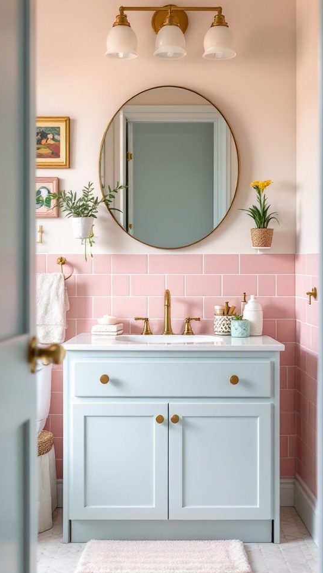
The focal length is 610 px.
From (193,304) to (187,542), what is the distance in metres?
1.14

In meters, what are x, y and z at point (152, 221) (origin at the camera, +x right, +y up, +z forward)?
(-0.04, 0.33, 3.12)

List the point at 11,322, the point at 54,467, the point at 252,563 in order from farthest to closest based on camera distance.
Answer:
the point at 54,467 → the point at 252,563 → the point at 11,322

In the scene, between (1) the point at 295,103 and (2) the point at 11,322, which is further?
(1) the point at 295,103

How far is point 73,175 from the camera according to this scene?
316cm

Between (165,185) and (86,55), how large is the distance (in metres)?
0.78

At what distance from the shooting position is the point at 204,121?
312cm

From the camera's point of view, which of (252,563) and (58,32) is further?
(58,32)

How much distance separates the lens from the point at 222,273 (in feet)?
10.4

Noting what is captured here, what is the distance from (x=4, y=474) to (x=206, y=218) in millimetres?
2147

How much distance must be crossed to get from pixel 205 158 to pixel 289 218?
20.9 inches

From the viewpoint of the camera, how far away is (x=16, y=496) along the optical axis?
4.04 ft

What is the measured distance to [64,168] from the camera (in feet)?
10.3

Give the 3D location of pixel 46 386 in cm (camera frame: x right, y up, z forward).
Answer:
(-56, -49, 297)

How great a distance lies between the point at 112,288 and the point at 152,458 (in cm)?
92

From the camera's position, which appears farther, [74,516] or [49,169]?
[49,169]

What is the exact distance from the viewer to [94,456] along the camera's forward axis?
266cm

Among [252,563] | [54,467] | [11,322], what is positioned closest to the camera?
[11,322]

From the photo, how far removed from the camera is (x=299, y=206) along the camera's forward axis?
3.10 meters

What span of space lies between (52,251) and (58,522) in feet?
4.38

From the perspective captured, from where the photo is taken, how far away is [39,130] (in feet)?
10.3

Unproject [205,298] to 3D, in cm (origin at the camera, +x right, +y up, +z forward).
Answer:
(23, -6, 316)

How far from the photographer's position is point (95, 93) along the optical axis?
314cm
